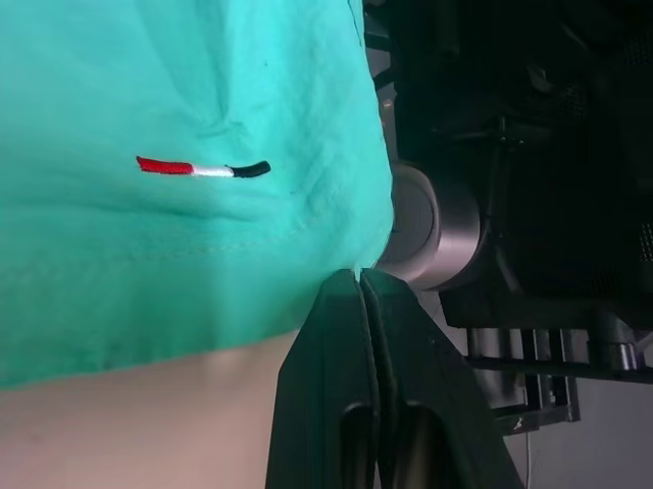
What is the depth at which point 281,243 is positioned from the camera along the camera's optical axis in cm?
10.2

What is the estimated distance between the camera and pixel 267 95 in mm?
108

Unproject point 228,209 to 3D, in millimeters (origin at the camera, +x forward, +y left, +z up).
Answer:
(99, 24, 9)

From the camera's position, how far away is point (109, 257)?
3.26 inches

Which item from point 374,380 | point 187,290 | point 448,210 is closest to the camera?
point 374,380

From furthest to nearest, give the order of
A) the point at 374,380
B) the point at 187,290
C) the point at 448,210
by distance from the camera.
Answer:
the point at 448,210
the point at 187,290
the point at 374,380

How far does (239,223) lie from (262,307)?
0.022 meters

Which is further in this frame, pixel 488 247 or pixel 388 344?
pixel 488 247

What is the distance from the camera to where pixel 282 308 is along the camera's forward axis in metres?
0.096

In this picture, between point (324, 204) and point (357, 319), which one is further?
point (324, 204)

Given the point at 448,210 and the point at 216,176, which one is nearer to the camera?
the point at 216,176

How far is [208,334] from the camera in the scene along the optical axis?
88 millimetres

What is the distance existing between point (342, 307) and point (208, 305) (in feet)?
0.108

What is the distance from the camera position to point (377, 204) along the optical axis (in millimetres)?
108

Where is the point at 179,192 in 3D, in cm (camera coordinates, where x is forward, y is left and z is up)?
(9.3, 3.4, 1.3)

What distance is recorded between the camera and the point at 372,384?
2.38 inches

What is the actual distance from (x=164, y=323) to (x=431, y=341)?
0.180ft

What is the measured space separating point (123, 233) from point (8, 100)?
61mm

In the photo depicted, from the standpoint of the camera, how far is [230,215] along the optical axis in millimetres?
99

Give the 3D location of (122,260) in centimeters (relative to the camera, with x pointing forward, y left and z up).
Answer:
(8.4, 4.3, -0.3)

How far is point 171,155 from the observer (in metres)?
0.097

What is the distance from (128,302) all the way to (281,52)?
0.248 ft
